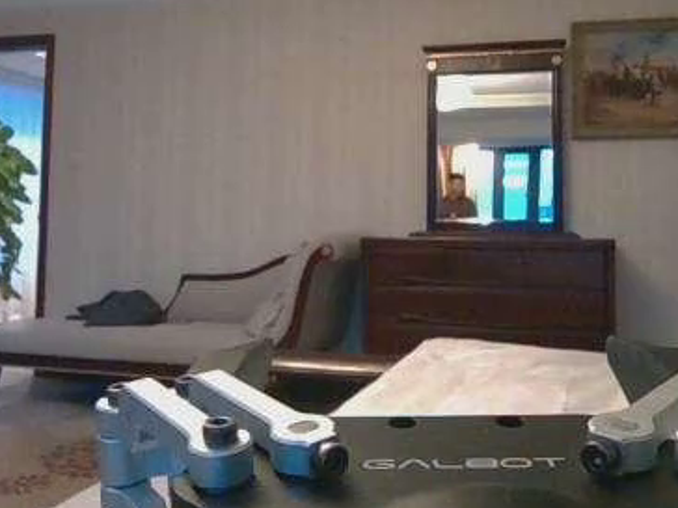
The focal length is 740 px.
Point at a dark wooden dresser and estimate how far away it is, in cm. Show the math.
Pixel: (541, 291)
Opposite edges: (366, 295), (614, 291)
Span in the image = √((614 − 366)² + (295 − 291)²) = 248 px
Real span ≈ 109.8 cm
Distance from the camera = focal length × real span ÷ span in the image = 740 × 109.8 ÷ 248 = 327.6 cm
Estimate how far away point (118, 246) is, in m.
4.177
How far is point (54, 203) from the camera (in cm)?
427.5
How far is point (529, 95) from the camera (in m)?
3.709
